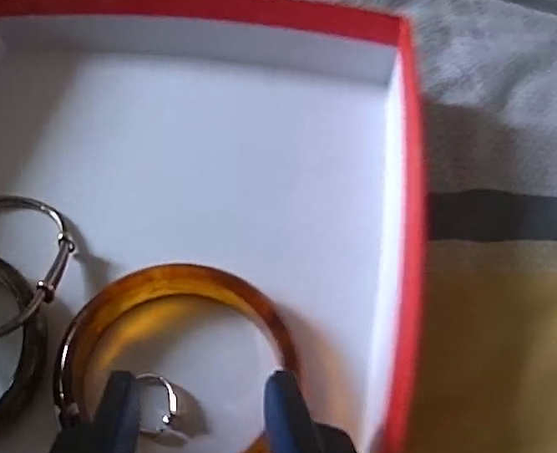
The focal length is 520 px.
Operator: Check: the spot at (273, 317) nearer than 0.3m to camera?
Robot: Yes
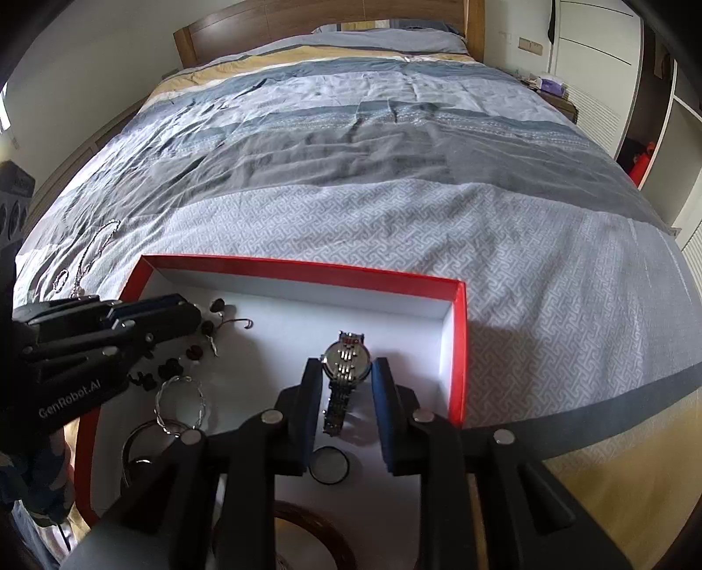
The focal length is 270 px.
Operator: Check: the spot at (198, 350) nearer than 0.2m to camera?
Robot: Yes
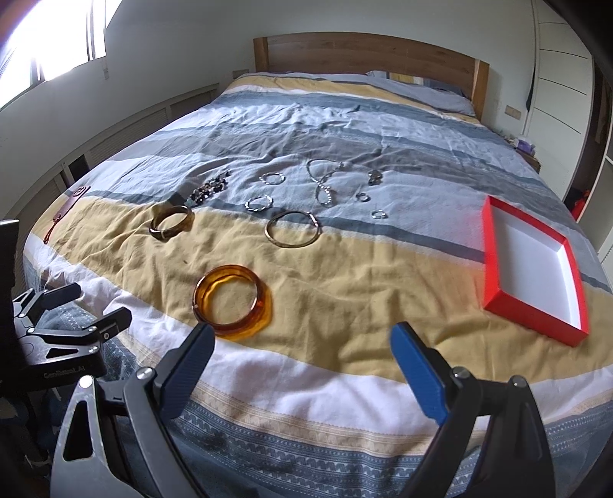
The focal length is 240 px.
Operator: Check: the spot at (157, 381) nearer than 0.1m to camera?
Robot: Yes
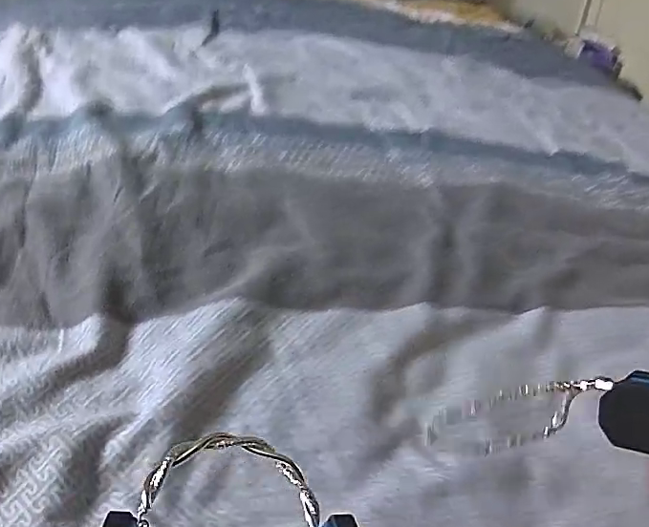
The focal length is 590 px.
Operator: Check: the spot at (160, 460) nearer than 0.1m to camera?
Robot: No
